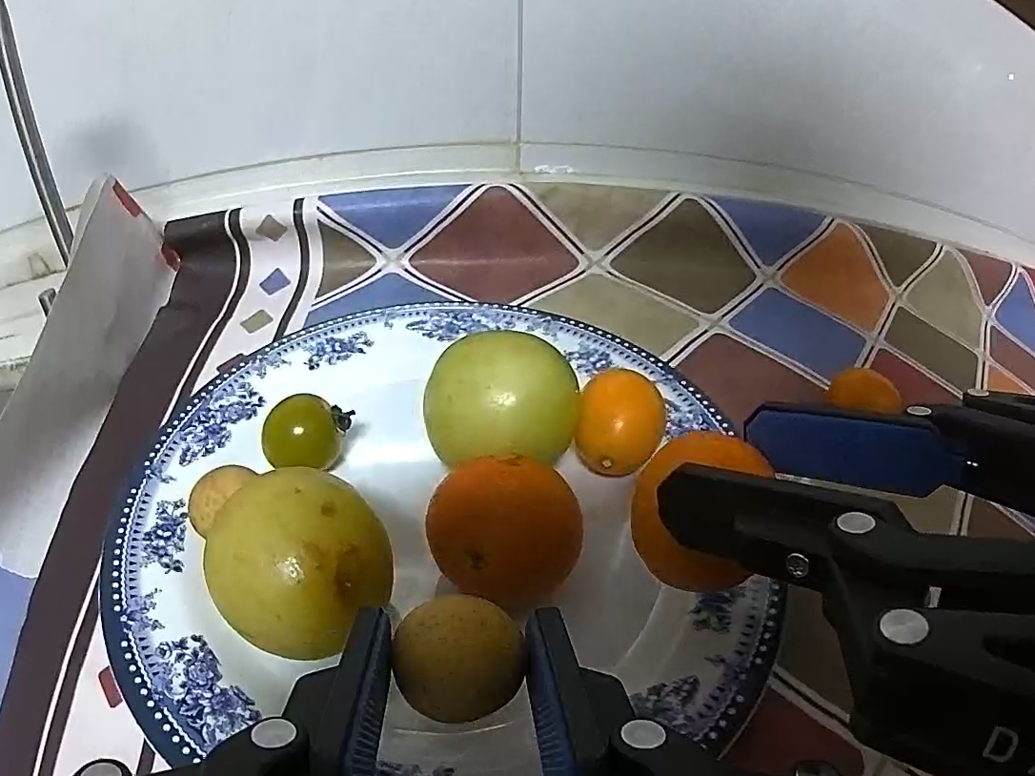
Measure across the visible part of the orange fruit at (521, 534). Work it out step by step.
Actual span ≈ 4.1 cm
Edge pixels: (432, 499), (577, 556)
Span in pixels = sqrt((577 - 432)^2 + (556 - 499)^2) = 156 px
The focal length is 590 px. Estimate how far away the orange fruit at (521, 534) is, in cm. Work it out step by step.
Depth = focal length * actual span / span in pixels = 590 * 4.1 / 156 = 15.5 cm
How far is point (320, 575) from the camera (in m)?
0.128
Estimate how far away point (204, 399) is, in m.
0.217
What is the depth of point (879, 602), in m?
0.070
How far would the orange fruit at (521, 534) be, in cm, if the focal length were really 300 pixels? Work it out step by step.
Depth = focal length * actual span / span in pixels = 300 * 4.1 / 156 = 7.9 cm
